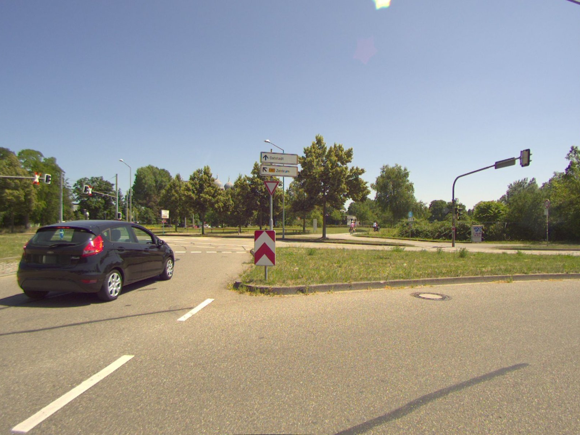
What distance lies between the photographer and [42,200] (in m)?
56.7

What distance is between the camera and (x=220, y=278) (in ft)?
28.6

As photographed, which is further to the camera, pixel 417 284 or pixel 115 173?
pixel 115 173

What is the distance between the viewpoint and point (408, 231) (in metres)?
42.4

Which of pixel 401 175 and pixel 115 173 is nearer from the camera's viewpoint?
pixel 115 173

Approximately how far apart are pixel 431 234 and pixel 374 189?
75.2ft

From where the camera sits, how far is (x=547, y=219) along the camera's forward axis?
114 ft

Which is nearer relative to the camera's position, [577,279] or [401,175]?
[577,279]

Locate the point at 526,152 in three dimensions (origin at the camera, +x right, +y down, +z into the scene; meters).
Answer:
(14.35, -3.79, 22.47)

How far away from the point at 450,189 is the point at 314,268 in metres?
23.5

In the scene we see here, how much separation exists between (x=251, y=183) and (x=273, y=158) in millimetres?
23986

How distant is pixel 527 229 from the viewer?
114 feet

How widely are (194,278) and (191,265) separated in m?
2.21

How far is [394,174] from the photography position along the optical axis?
202 feet

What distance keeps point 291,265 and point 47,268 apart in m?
5.71

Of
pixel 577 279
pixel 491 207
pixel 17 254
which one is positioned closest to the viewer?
pixel 17 254

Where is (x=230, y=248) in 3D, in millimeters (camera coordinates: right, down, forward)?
(-3115, 1543, 18577)

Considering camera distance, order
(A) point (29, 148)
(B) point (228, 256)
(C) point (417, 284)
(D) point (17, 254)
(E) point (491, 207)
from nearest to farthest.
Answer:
1. (D) point (17, 254)
2. (C) point (417, 284)
3. (B) point (228, 256)
4. (E) point (491, 207)
5. (A) point (29, 148)

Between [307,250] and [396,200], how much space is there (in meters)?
49.7

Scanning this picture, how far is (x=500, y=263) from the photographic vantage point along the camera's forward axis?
1104cm

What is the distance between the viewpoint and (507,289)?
26.5 ft

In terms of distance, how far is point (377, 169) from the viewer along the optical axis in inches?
2402

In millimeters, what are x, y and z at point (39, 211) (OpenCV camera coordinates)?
(-49499, -1238, 68169)
